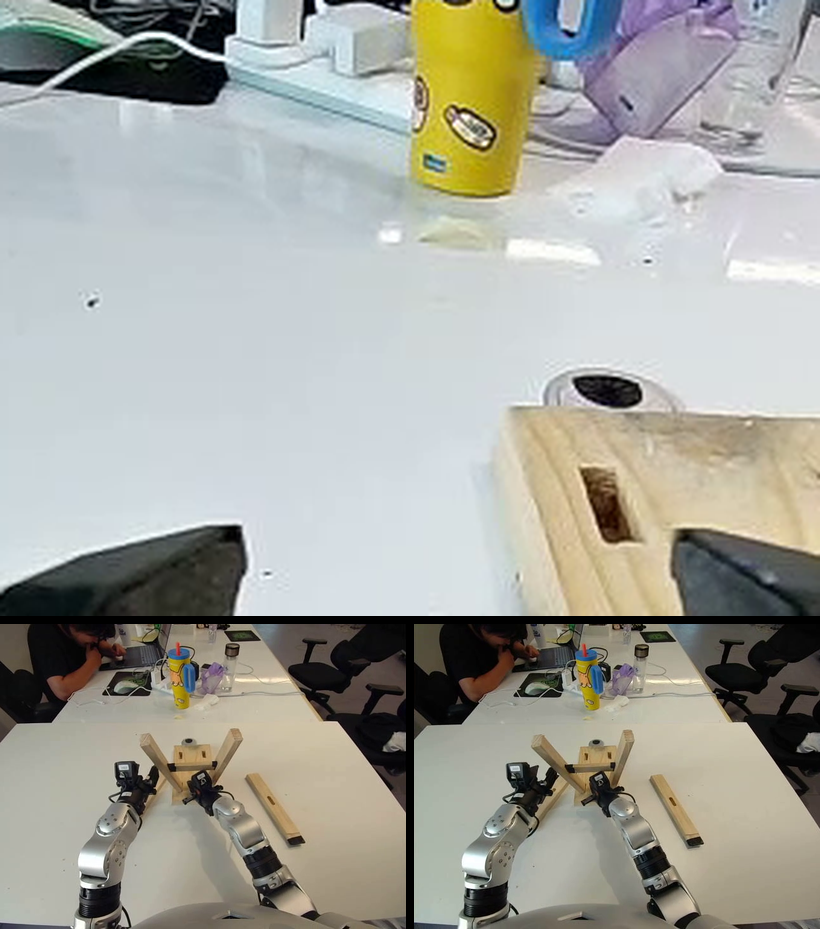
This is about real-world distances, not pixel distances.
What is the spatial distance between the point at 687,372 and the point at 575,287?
0.284 feet

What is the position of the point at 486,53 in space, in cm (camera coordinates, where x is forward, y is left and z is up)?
(53.0, -4.3, 13.7)

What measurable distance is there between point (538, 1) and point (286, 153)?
6.93 inches

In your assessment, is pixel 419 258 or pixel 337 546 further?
pixel 419 258

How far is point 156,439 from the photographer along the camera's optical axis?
0.982ft

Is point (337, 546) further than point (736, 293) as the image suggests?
No

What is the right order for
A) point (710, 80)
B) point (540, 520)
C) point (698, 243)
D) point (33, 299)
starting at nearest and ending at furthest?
1. point (540, 520)
2. point (33, 299)
3. point (698, 243)
4. point (710, 80)

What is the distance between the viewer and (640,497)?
0.842 ft

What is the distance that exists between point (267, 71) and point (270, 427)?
17.36 inches

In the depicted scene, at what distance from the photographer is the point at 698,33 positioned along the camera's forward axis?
2.153ft

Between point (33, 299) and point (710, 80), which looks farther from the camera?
point (710, 80)

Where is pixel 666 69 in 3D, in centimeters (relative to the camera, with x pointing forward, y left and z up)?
(67.3, -18.4, 16.6)

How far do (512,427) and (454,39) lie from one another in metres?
0.312

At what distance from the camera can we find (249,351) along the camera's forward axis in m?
0.358

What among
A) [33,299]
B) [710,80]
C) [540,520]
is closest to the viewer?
[540,520]

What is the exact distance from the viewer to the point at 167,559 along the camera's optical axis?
3.25 inches

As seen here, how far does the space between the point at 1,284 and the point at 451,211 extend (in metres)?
0.249

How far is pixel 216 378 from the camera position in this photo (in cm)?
33.9

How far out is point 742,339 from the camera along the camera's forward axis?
16.76 inches

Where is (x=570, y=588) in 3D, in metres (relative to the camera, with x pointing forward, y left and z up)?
(0.218, -0.042, -0.072)

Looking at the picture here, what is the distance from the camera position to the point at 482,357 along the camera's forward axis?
379 mm

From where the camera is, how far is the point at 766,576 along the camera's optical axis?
77 millimetres

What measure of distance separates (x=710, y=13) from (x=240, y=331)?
0.472 metres
